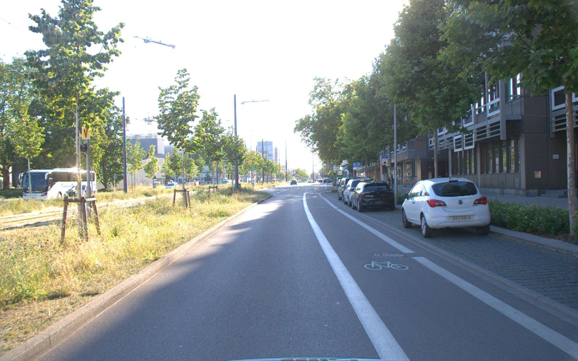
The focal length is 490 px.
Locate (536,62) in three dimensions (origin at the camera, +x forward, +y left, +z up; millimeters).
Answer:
(10773, -5389, 2431)

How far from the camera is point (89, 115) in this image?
10727 mm

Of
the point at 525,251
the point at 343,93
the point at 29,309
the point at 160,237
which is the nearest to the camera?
the point at 29,309

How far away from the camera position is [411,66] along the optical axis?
2068 cm

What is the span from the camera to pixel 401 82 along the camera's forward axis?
2101 centimetres

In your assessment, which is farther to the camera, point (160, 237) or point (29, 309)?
point (160, 237)

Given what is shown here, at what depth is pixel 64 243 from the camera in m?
10.8

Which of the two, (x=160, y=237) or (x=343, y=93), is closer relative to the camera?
(x=160, y=237)

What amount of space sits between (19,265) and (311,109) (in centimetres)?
7041

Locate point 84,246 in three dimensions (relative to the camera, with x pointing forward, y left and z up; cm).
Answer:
(896, 386, -120)

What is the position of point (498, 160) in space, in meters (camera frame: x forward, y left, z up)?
(31.24, -13.19, 1.04)

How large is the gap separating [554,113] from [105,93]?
24.4 meters

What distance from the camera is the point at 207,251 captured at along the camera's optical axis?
10.8 meters

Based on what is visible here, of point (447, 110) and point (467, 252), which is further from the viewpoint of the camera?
point (447, 110)

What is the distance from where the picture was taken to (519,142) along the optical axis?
1126 inches

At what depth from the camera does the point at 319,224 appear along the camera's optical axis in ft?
57.6

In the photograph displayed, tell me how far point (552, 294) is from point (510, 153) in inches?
1008

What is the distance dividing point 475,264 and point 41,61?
377 inches

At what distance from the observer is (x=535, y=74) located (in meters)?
11.0

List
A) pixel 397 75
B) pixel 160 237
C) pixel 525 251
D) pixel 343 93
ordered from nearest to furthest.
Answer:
pixel 525 251, pixel 160 237, pixel 397 75, pixel 343 93

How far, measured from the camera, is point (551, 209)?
12555mm

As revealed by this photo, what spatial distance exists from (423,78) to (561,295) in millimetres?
16550

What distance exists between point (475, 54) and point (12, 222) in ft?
63.1
